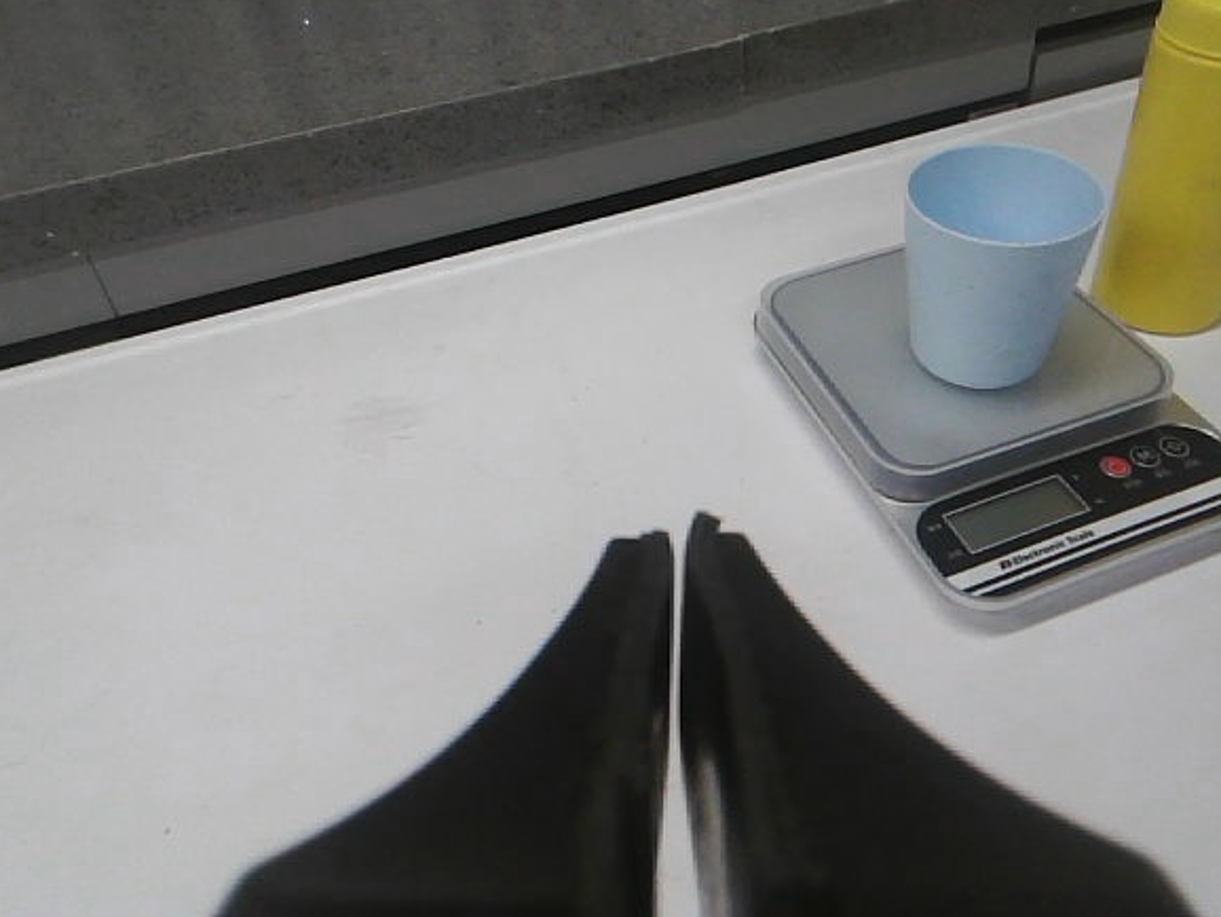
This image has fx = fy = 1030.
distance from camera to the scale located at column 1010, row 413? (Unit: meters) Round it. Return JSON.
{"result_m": 0.43}

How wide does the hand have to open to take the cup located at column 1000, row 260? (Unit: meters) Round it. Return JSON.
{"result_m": 0.07}

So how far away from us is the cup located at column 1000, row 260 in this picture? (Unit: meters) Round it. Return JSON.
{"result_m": 0.39}

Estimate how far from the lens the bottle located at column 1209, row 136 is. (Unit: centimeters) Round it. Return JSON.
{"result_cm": 44}

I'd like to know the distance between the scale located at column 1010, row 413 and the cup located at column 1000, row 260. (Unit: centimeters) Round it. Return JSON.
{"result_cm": 8}

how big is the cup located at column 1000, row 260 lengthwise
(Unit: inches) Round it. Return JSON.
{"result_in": 4}

